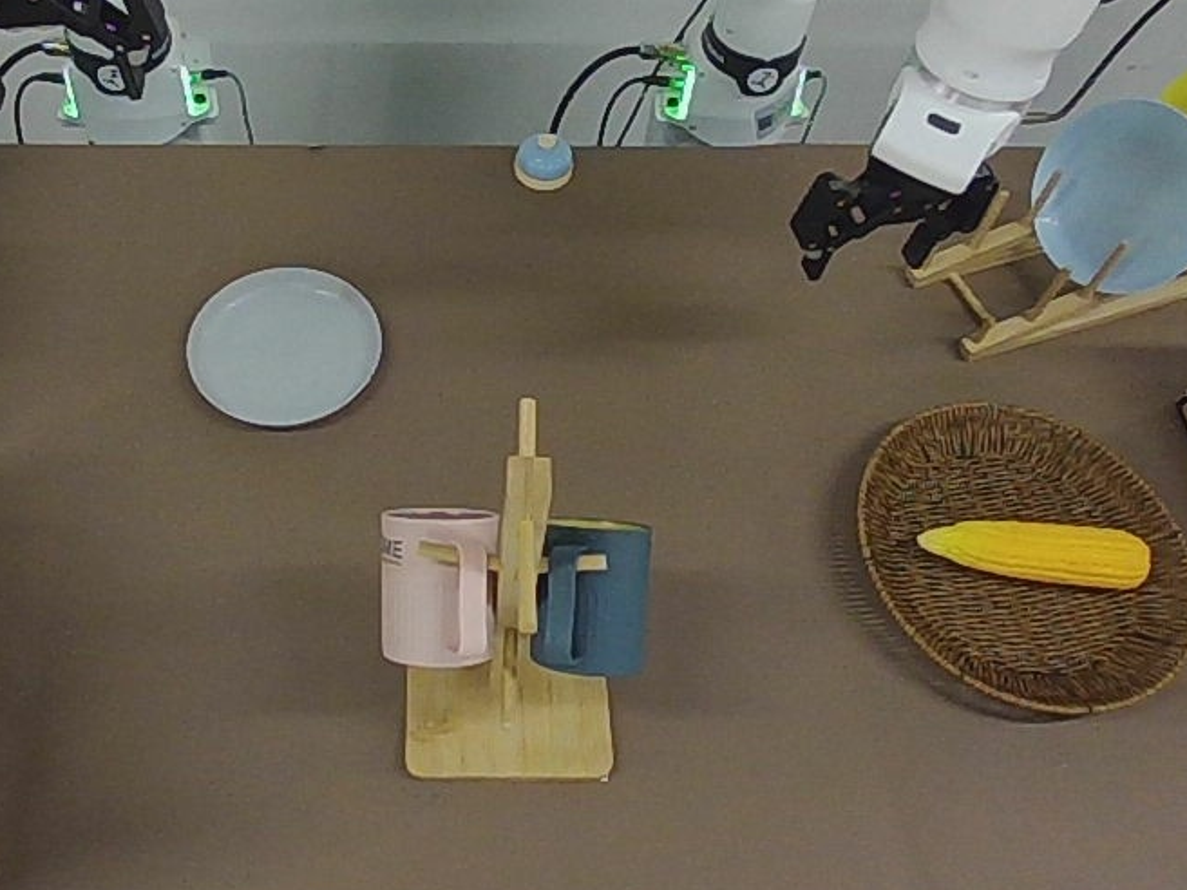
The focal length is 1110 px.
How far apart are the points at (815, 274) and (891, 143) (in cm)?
18.1
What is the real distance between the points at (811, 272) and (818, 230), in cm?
6.1
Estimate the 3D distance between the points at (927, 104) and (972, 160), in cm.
4.9
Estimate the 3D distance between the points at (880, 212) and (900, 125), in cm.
12.0
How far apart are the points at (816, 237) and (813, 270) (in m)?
0.051
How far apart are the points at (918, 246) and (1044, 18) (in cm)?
26.7
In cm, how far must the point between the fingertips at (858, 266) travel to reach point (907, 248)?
4.5
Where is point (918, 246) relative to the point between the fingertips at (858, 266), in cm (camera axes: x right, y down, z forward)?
4.5, -1.6, -1.0
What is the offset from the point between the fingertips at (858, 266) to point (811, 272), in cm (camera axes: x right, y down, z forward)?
-4.6, 0.6, -2.2
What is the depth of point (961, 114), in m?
0.726
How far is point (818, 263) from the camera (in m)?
0.885
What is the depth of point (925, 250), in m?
0.899
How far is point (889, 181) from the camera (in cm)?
80.6
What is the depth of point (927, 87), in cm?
73.5
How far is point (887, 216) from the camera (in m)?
0.833
